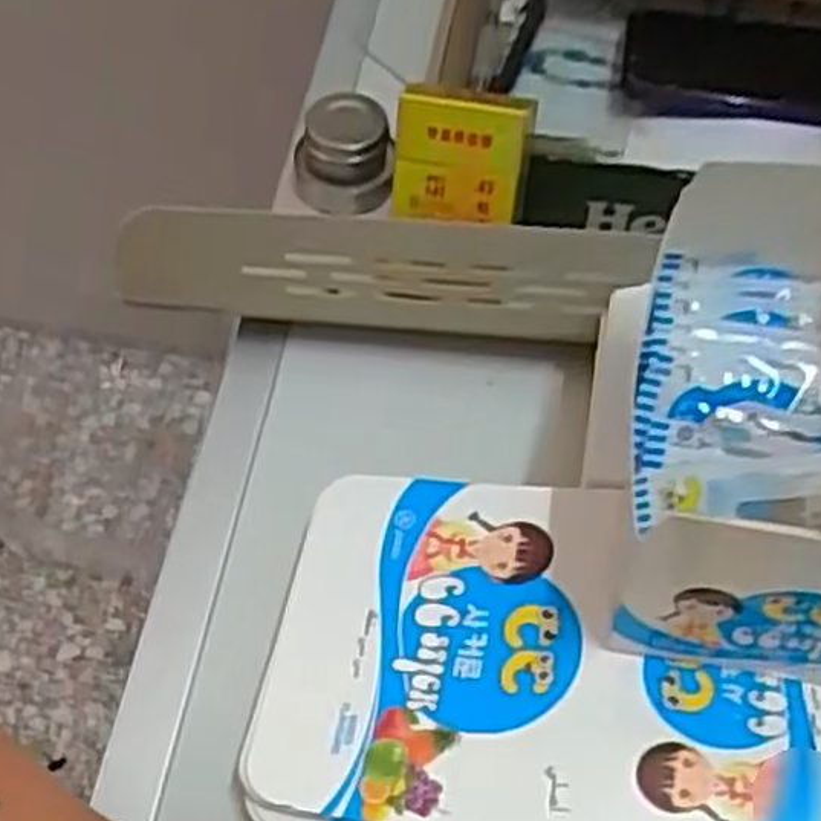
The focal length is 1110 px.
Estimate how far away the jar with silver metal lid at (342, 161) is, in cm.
54.7
